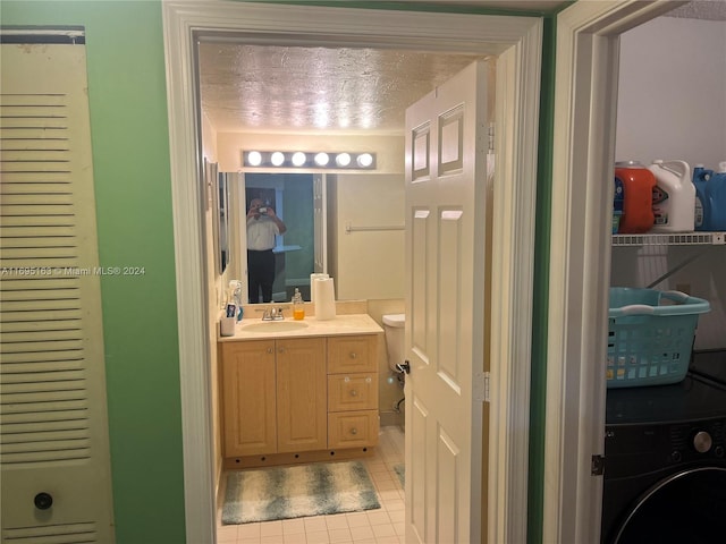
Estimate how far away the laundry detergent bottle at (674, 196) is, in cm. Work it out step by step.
Opposite edges: (670, 160), (676, 232)
Physical size ≈ 24.8 cm
Apparent size = √((676 - 670)² + (232 - 160)²) = 72 px
Focal length ≈ 560 px
Depth = focal length · physical size / apparent size = 560 · 24.8 / 72 = 192.9 cm
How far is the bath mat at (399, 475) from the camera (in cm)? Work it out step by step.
Opposite edges: (394, 466), (404, 489)
Physical size ≈ 15.4 cm
Apparent size = √((404 - 394)² + (489 - 466)²) = 25 px
Depth = focal length · physical size / apparent size = 560 · 15.4 / 25 = 345.0 cm
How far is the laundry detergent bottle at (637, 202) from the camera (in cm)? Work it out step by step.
Opposite edges: (633, 162), (639, 233)
Physical size ≈ 23.8 cm
Apparent size = √((639 - 633)² + (233 - 162)²) = 71 px
Depth = focal length · physical size / apparent size = 560 · 23.8 / 71 = 187.7 cm
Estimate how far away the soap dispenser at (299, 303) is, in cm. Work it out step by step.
Opposite edges: (297, 287), (299, 320)
Physical size ≈ 23.0 cm
Apparent size = √((299 - 297)² + (320 - 287)²) = 33 px
Depth = focal length · physical size / apparent size = 560 · 23.0 / 33 = 390.3 cm
